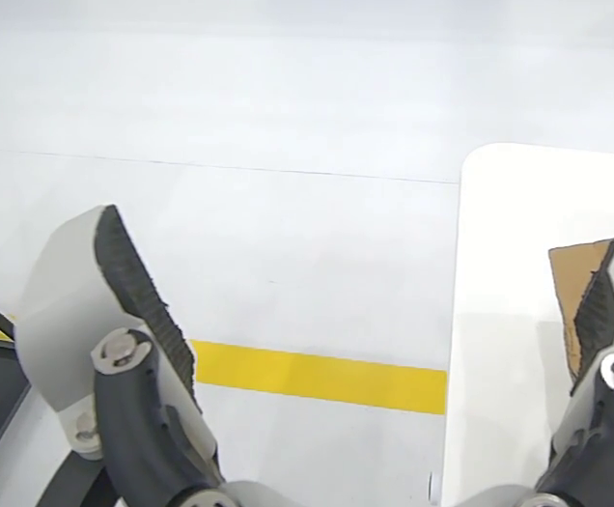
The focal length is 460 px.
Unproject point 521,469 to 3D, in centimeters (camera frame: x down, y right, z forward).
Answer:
(13.2, 13.0, 27.2)

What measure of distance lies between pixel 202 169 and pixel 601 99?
147.1cm

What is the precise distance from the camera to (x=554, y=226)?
381mm

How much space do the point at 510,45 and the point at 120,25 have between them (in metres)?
1.834

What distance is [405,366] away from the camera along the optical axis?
107.0 centimetres

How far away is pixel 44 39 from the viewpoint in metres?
2.254

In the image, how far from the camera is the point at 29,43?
2.242 m

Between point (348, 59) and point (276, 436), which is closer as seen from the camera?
point (276, 436)

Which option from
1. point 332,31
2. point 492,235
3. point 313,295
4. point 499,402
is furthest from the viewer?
point 332,31

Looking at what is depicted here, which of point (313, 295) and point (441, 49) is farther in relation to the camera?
point (441, 49)

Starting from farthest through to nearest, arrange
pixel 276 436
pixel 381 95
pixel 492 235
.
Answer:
pixel 381 95 > pixel 276 436 > pixel 492 235

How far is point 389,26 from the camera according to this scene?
2.032 metres

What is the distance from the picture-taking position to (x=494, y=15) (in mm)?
2014

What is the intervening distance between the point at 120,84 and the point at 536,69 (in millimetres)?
1688

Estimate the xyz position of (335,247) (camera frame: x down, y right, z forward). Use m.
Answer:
(-0.016, 0.080, 1.294)

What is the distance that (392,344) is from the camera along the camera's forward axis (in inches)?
43.46

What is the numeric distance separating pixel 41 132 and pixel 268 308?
1188mm

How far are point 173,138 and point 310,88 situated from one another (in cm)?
54.5

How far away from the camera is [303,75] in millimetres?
1833

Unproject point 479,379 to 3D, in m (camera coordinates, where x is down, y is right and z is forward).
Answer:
(0.086, 0.117, 0.309)

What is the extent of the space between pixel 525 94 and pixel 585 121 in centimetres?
24.4

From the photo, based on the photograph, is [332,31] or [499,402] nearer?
[499,402]

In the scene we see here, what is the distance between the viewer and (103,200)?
150.7cm
